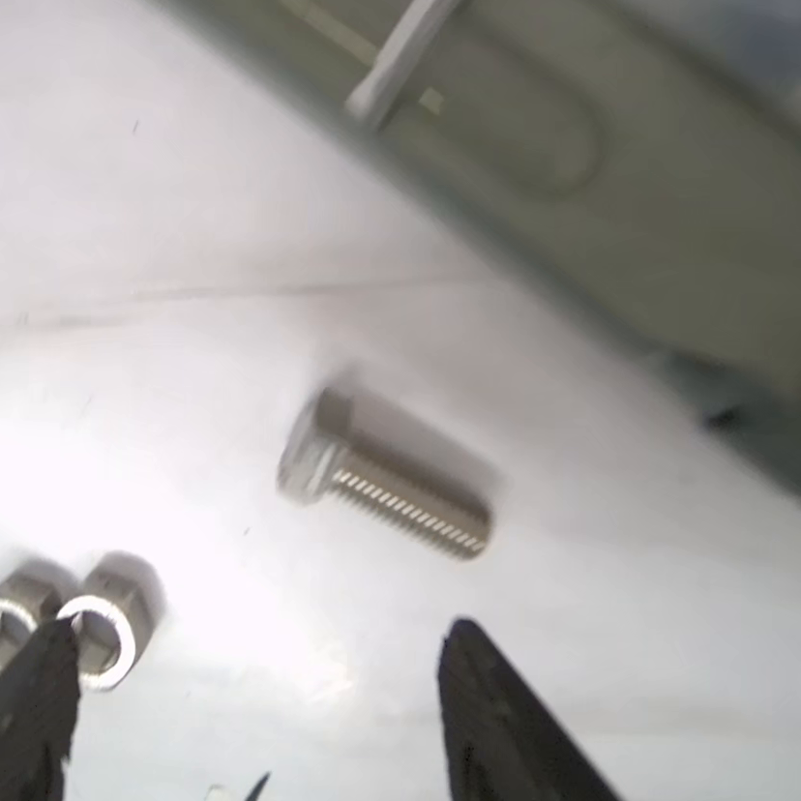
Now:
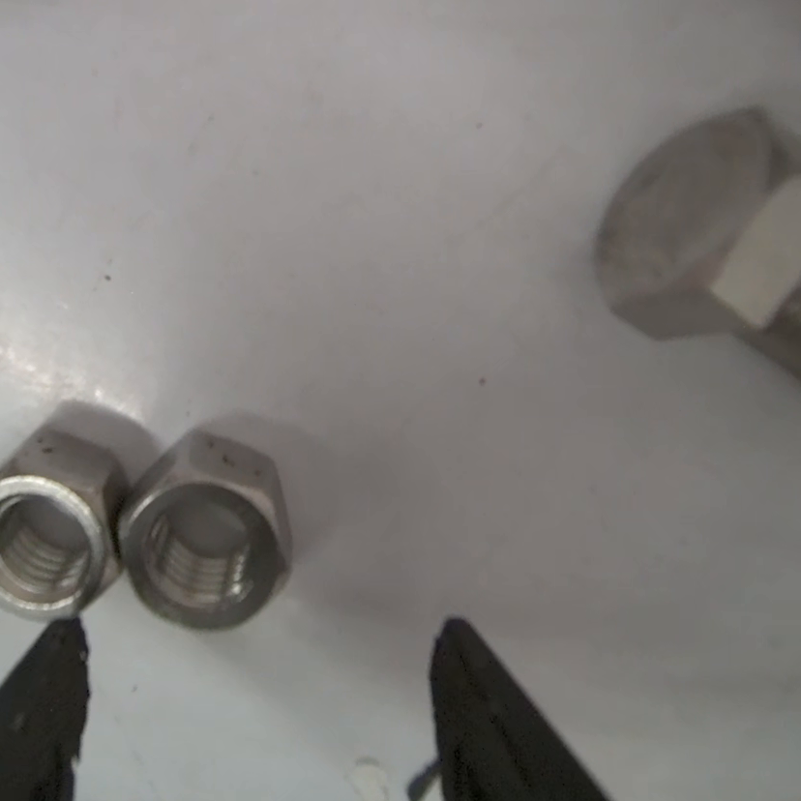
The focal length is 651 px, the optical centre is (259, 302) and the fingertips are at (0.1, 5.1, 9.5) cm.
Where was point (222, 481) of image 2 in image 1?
[100, 598]
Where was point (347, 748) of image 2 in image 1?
[202, 778]
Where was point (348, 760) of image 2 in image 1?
[204, 787]
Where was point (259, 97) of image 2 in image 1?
[113, 387]
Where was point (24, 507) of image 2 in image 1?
[2, 621]
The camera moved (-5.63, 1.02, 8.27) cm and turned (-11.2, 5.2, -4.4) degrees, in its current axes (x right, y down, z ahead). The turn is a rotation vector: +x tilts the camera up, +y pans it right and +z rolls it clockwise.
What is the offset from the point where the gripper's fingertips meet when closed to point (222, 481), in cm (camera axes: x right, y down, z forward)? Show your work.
In image 1: (100, 598)
Lens distortion: small
Without the rotation = (100, 598) rotated by (11.2, -5.2, 4.4) degrees = (31, 447)
Parallax in x = 31 - 222 = -191 px
Pixels from centre = 31 - 259 = -228 px
Depth = (focal length * move right - pixels from centre * move ahead) / parallax = (651 * (-5.63) - (-228) * 8.27) / (-191) = (-3665.13 - (-1885.56)) / (-191) = -1779.57 / (-191) = 9.3 cm
Right of the camera ≈ -0.5 cm
Down from the camera ≈ 2.4 cm
From the fingertips = (right, down, depth) - fingertips = (-0.5, 2.4, 9.3) - (0.1, 5.1, 9.5) = (-0.6, -2.7, -0.2) cm
Would the fingertips close on that exact spot? no
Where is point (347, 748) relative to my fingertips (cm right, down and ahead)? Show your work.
In image 1: (202, 778)
Lens distortion: small
Without the rotation = (202, 778) rotated by (11.2, -5.2, 4.4) degrees = (123, 603)
Parallax in x = 123 - 347 = -224 px
Pixels from centre = 123 - 259 = -136 px
Depth = (focal length * move right - pixels from centre * move ahead) / parallax = (651 * (-5.63) - (-136) * 8.27) / (-224) = (-3665.13 - (-1124.72)) / (-224) = -2540.41 / (-224) = 11.3 cm
Right of the camera ≈ 1.6 cm
Down from the camera ≈ 7.2 cm
From the fingertips = (right, down, depth) - fingertips = (1.6, 7.2, 11.3) - (0.1, 5.1, 9.5) = (1.5, 2.1, 1.8) cm
Would the fingertips close on that exact spot? no
